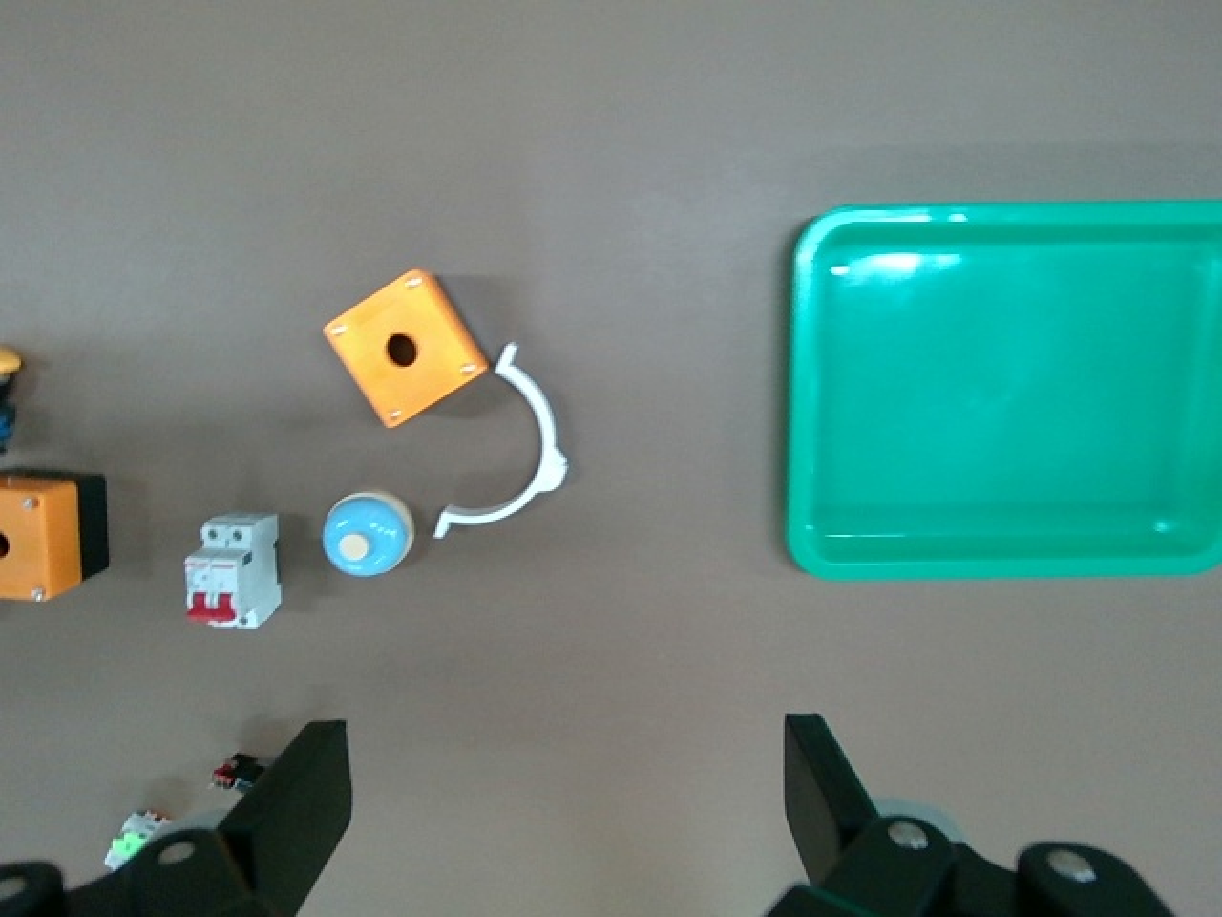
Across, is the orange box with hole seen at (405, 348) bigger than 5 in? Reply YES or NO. NO
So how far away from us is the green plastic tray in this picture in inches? The depth is 21.2 in.
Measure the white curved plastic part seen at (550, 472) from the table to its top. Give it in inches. I'd say 0.6 in.
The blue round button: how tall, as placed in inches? It's 1.6 in tall.
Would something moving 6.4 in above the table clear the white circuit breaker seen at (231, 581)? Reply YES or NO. YES
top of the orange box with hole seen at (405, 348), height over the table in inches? Its top is 2.4 in up.
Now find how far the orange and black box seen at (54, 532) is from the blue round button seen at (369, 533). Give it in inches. Roughly 8.4 in in a straight line.
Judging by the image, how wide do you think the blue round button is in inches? 2.5 in
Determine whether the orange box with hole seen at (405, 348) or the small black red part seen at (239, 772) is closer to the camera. The orange box with hole is nearer the lens.
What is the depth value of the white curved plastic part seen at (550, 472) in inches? I'd estimate 21.2 in.
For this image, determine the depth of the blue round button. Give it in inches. I'd estimate 20.7 in.
